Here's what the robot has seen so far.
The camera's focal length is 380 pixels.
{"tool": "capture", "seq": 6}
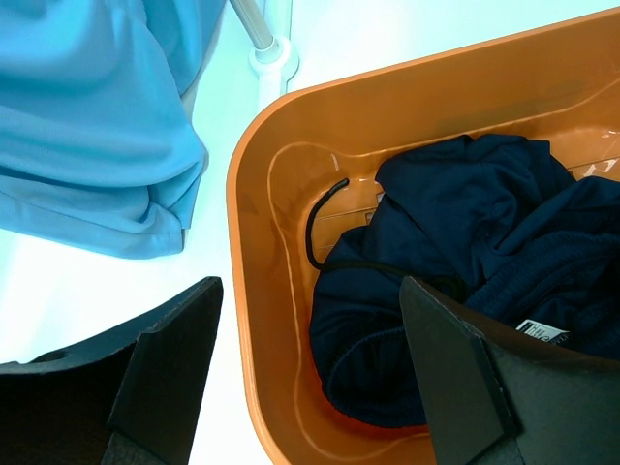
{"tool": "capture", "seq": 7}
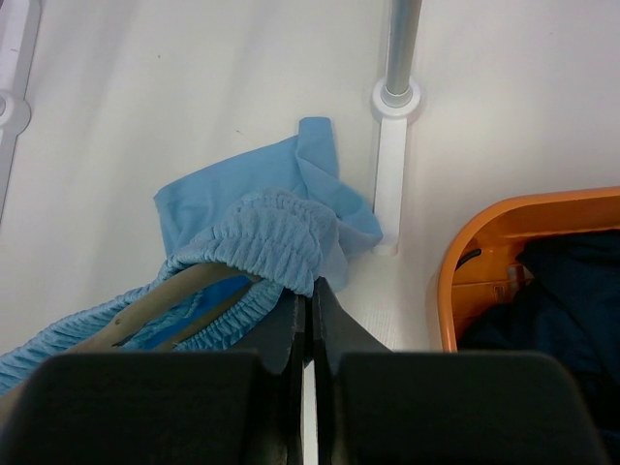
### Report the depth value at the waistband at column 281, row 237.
approximately 0.134 m

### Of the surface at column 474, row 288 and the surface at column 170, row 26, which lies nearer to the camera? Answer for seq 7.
the surface at column 474, row 288

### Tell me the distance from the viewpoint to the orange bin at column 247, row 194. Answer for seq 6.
approximately 0.282 m

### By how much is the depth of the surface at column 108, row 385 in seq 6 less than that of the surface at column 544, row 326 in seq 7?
0.257 m

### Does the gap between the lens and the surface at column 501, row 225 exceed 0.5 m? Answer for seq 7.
no

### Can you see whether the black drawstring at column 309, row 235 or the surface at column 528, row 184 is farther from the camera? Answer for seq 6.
the black drawstring at column 309, row 235

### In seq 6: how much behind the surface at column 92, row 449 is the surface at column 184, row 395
approximately 0.041 m

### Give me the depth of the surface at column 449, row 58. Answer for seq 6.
approximately 0.260 m

